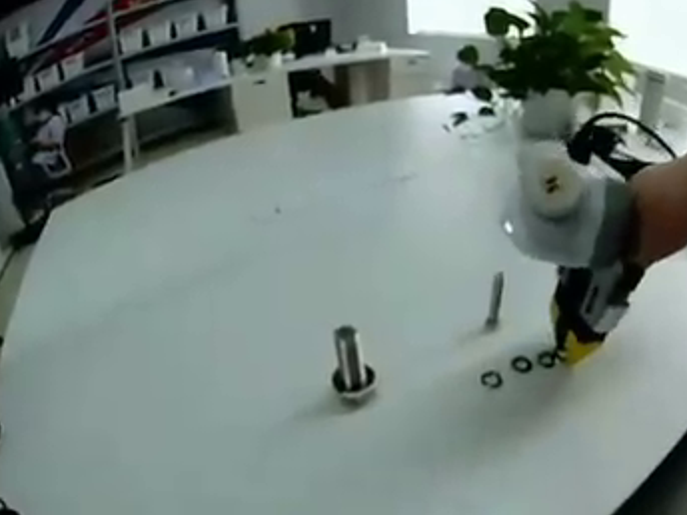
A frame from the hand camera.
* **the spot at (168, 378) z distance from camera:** 381 mm.
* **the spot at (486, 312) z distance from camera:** 407 mm.
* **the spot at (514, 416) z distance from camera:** 298 mm.
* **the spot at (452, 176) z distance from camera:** 725 mm.
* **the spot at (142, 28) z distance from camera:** 4101 mm.
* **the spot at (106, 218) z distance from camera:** 794 mm.
